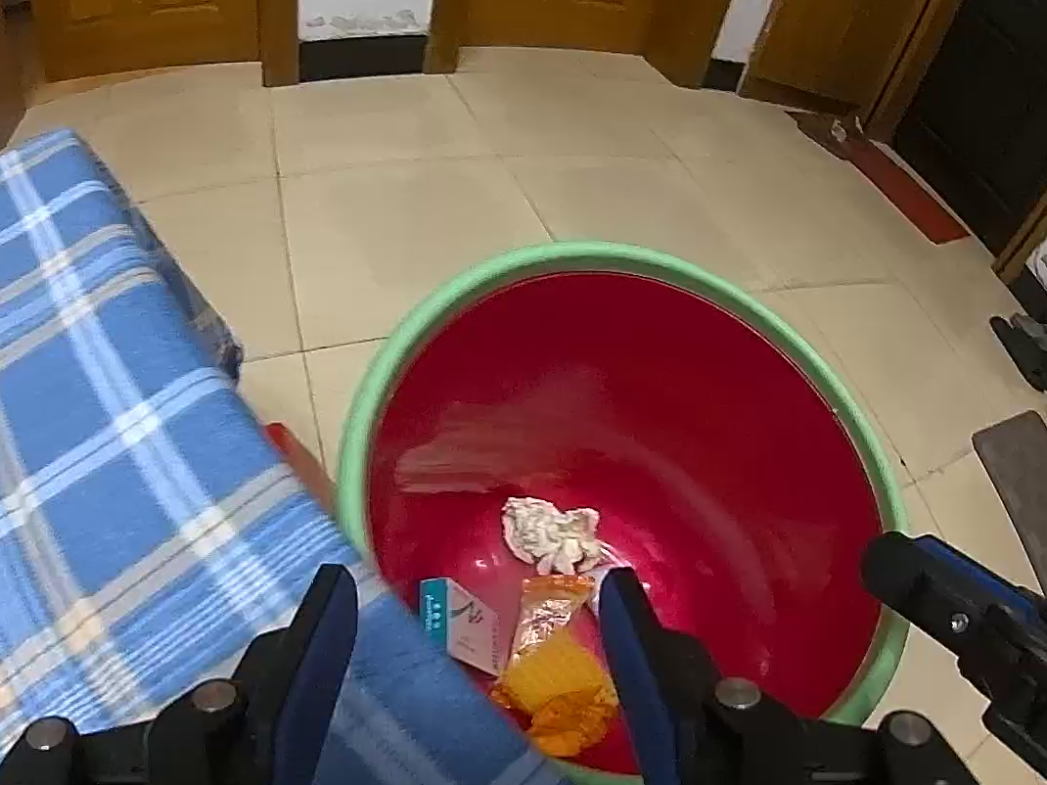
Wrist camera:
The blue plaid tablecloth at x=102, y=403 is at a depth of 16.9cm.
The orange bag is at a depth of 34.7cm.
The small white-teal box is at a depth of 36.4cm.
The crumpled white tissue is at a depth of 43.2cm.
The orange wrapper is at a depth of 40.4cm.
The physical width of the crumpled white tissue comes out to 6.9cm.
